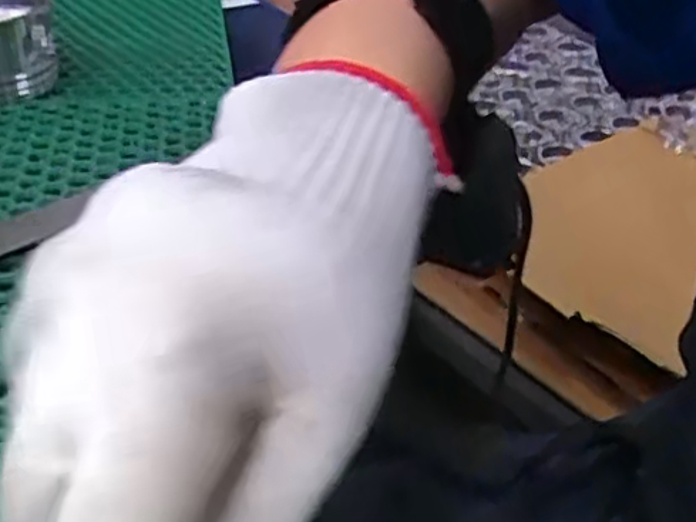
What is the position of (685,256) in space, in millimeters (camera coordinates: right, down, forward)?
(278, -4, 698)

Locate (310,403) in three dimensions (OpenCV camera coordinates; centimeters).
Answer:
(-0.7, 2.7, 16.7)

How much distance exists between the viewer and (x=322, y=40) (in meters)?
0.245

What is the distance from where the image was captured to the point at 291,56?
25.1cm

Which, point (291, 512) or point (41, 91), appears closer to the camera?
point (291, 512)

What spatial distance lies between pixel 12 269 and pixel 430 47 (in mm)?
185

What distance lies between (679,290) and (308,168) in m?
0.595

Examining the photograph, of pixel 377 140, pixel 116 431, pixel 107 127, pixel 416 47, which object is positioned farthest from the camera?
pixel 107 127

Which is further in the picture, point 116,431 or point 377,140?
point 377,140

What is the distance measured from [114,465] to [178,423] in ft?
0.041

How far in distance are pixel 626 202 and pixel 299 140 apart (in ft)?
1.733

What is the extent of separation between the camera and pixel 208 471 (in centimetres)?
15.3

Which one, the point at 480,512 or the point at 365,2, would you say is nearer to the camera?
the point at 365,2

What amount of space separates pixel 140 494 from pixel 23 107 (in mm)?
330

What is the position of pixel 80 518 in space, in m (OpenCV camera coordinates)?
(-0.045, 0.043, 0.146)

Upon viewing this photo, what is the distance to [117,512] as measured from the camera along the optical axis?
14.5 centimetres

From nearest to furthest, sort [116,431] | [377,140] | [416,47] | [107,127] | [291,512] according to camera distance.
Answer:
[116,431]
[291,512]
[377,140]
[416,47]
[107,127]

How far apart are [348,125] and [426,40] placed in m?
0.057

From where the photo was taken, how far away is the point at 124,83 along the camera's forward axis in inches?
18.25

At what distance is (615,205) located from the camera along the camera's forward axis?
2.188ft

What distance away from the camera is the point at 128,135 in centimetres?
41.1

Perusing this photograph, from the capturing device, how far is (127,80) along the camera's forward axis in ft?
1.535

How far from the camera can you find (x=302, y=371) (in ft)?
0.540
